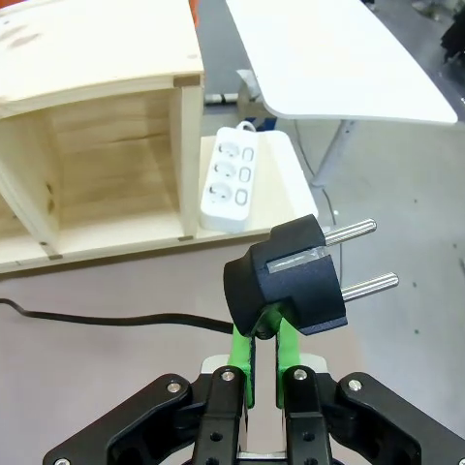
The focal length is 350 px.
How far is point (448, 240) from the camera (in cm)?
179.0
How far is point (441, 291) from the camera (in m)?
1.629
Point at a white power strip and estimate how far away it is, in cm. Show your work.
Location: (228, 193)
Endpoints: (207, 173), (253, 179)
Apparent size = √((253 - 207)² + (179 - 173)²) = 46 px
Actual size ≈ 6.9 cm
Depth = focal length × actual size / apparent size = 350 × 6.9 / 46 = 52.5 cm
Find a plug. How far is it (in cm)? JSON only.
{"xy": [286, 278], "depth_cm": 11.5}
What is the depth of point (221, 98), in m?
2.003
